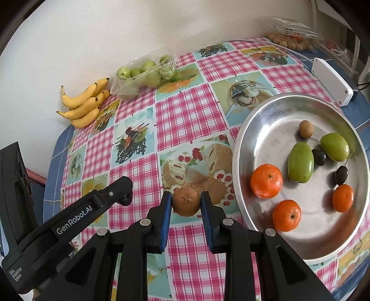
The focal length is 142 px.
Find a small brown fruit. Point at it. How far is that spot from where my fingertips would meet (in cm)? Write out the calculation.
Where the fingertips would meet: pixel (185, 198), depth: about 12.9 cm
Small brown fruit: pixel (185, 204), depth: about 11.2 cm
Ahead = object depth - fingertip depth = 11.2 - 12.9 = -1.7 cm
Right of the fingertips: about 0.0 cm
Down from the fingertips: about 0.1 cm
Total distance = sqrt(ahead^2 + right^2 + down^2) = sqrt((-1.7)^2 + 0.0^2 + 0.1^2) = 1.7 cm
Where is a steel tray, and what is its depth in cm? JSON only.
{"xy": [265, 125], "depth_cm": 17.8}
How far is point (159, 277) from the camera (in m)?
0.156
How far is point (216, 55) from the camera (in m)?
0.305
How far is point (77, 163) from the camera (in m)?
0.349
